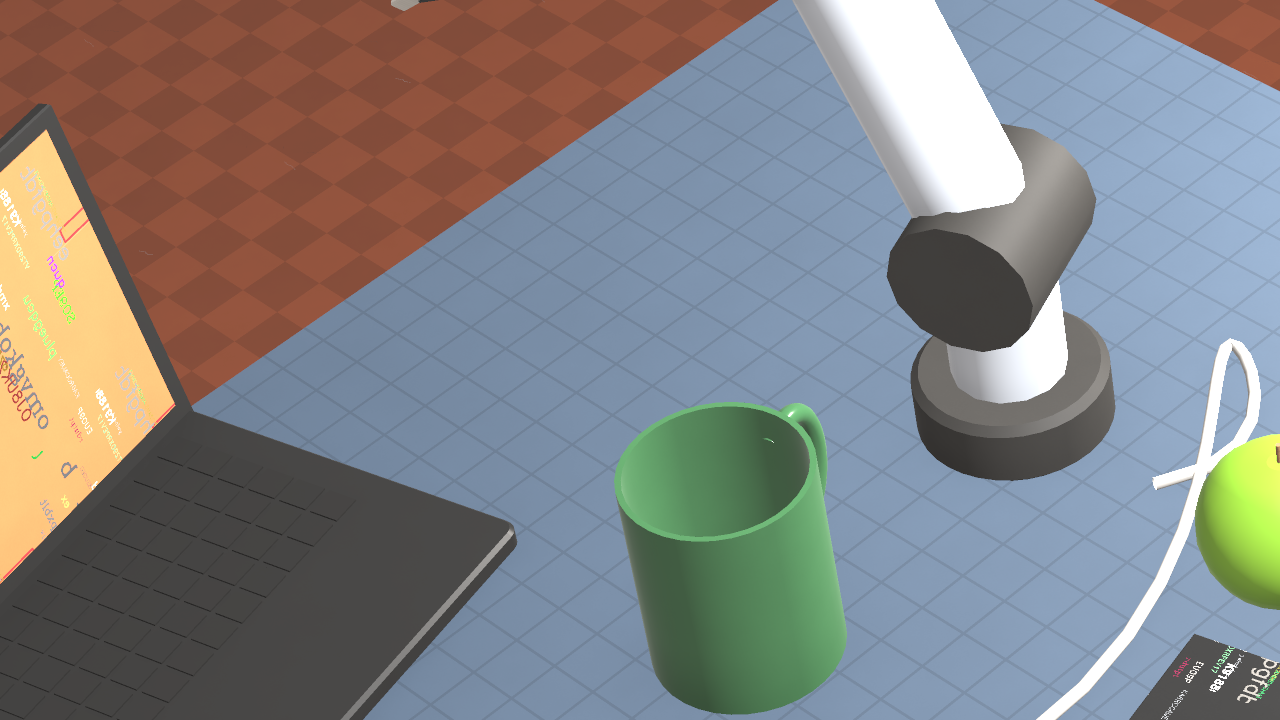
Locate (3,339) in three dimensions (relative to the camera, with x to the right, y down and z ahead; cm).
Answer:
(-30.1, -1.0, 220.4)

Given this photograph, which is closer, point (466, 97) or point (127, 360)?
point (127, 360)

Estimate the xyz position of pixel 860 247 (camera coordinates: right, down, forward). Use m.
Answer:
(0.111, -0.056, 2.342)

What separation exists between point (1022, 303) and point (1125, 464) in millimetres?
119

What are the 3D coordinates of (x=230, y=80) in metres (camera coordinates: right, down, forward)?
(-0.340, -0.232, 3.873)

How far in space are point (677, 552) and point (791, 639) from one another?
0.250 ft

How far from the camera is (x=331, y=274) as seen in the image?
3.66m

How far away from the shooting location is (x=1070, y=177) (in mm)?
2148

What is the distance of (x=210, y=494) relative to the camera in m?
2.26

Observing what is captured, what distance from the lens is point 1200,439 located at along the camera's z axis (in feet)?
7.21

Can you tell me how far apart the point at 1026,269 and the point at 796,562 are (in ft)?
0.57

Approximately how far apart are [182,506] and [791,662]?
1.105 ft

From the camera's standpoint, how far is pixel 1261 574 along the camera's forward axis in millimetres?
2064

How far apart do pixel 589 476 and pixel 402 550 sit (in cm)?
10.1

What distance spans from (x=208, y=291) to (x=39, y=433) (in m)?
1.44

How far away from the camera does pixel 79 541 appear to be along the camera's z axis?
2.25m

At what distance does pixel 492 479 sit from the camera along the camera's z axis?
2.25 metres

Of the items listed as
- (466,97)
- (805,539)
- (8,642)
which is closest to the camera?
(805,539)

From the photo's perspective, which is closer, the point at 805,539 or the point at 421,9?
the point at 805,539

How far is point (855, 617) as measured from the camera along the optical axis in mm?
2144

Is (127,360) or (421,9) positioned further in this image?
(421,9)

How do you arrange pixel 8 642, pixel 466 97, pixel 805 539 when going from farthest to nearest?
pixel 466 97 > pixel 8 642 > pixel 805 539

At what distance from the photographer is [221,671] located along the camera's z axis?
2.16 meters
